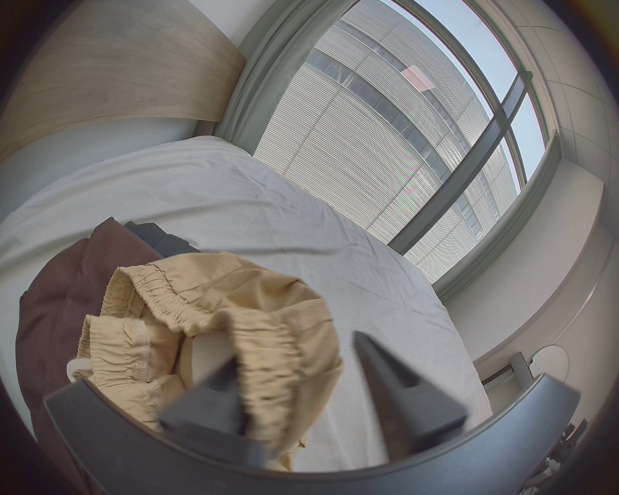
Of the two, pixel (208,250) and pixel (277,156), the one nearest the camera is pixel (208,250).
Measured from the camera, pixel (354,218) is 128.4 cm away.
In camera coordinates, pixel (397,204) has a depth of 121.3 cm.
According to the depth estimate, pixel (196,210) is 32.3 cm from the camera.
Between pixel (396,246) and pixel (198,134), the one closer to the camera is pixel (198,134).
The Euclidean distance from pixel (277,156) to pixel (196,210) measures 86.5 cm.
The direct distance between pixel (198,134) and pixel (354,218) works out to 120.6 cm.
